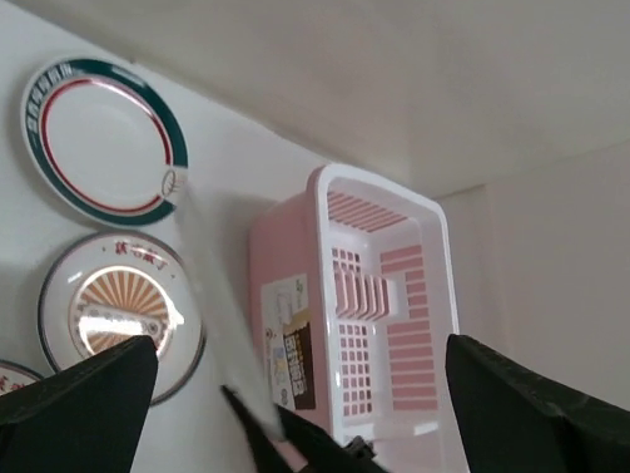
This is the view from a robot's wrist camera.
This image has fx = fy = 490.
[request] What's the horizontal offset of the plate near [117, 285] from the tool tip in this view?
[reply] The arm's lateral step to align the jaws with the plate near [117, 285] is 192 millimetres left.
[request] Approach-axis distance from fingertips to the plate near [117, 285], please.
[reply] Ignoring sideways offset, the plate near [117, 285] is ahead of the fingertips along the approach axis by 231 millimetres.
